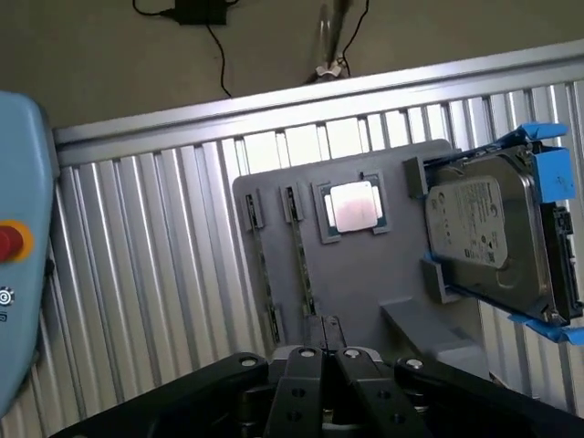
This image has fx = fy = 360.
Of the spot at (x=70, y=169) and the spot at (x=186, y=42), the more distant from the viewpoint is the spot at (x=186, y=42).
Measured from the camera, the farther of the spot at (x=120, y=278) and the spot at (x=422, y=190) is the spot at (x=120, y=278).
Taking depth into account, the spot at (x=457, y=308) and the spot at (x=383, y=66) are 104.5 centimetres apart.
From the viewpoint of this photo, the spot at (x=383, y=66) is 118.0 centimetres away.
